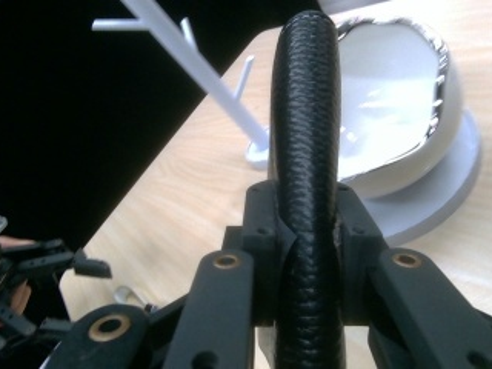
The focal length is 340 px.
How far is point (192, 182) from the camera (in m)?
0.461
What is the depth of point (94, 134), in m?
0.805
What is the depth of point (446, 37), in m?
0.350
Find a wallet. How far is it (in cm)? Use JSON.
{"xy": [308, 139], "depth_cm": 9.0}
